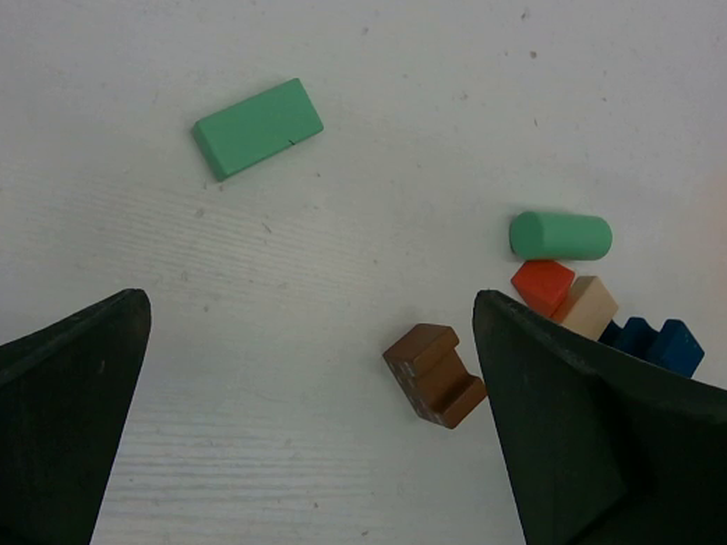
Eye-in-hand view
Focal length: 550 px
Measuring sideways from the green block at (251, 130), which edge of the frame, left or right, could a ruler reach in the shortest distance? Left
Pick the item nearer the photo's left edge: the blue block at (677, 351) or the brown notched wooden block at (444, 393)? The brown notched wooden block
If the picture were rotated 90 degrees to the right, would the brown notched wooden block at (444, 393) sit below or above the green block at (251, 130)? Below
